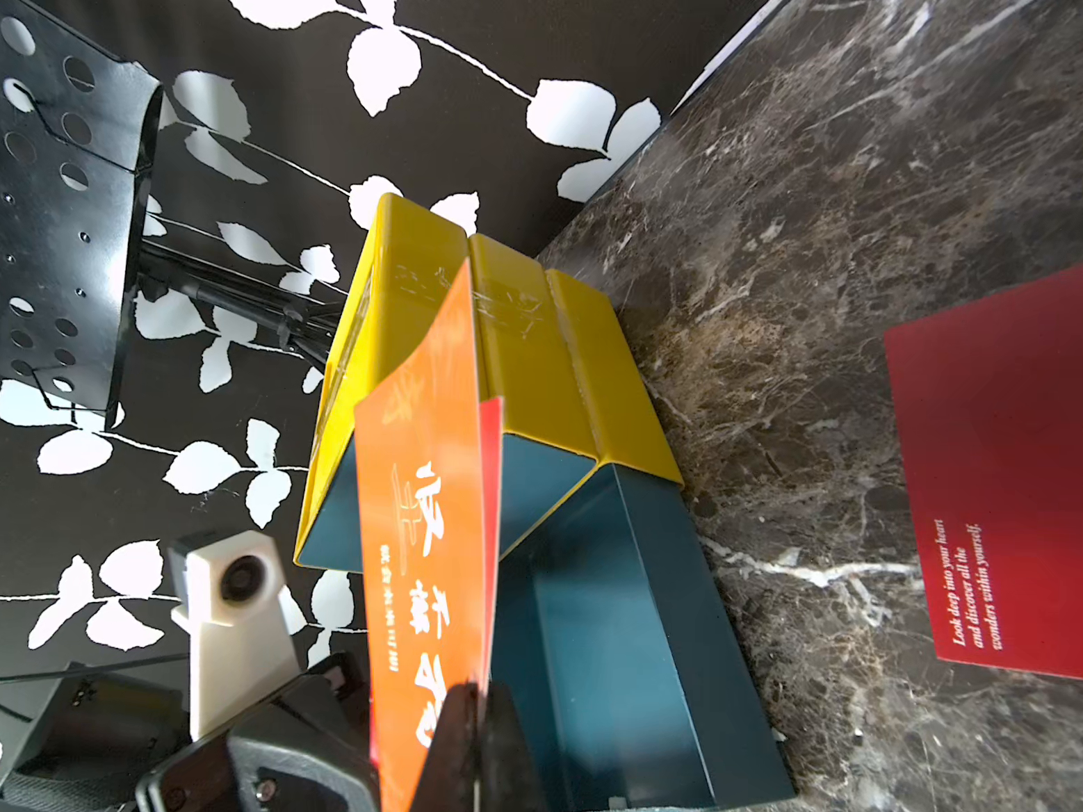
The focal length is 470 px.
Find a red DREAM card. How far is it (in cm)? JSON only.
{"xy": [1016, 375], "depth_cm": 18.8}
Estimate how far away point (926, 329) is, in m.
0.217
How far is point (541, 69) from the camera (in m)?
0.439
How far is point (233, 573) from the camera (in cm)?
19.3
